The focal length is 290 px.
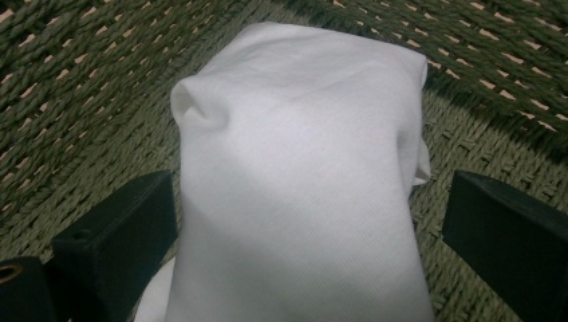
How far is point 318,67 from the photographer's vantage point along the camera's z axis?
3.51 inches

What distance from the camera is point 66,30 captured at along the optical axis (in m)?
0.120

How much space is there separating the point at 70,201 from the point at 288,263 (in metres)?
0.140

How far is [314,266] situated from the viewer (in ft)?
0.230

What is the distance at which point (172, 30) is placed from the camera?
0.538 ft

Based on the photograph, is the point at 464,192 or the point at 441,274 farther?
the point at 441,274

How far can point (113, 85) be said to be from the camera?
0.152m

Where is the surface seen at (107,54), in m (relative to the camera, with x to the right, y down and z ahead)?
(-0.085, -0.052, 0.140)

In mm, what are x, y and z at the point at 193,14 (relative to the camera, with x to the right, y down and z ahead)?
(-53, -86, 170)

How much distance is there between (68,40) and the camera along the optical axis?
124 millimetres

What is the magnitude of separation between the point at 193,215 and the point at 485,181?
0.254 feet

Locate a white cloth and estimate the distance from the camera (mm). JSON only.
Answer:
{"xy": [302, 181], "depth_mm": 75}

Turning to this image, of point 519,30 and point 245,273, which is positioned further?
point 519,30

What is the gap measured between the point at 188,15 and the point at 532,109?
0.637ft

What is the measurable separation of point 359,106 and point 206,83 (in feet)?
0.147

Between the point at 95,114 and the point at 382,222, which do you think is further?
the point at 95,114

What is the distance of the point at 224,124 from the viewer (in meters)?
0.084

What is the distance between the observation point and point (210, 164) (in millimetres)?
82
